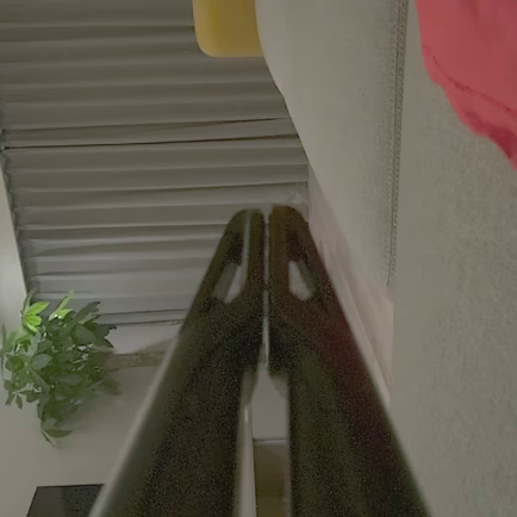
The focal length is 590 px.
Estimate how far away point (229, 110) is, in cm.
385.0
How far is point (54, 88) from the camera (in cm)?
376.9
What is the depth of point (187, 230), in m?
4.117
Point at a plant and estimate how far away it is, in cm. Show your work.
Location: (55, 349)
Endpoints: (7, 402), (98, 321)
Apparent size = √((98 - 7)² + (402 - 321)²) = 122 px
True size ≈ 67.5 cm
Depth = focal length · true size / apparent size = 590 · 67.5 / 122 = 326.4 cm
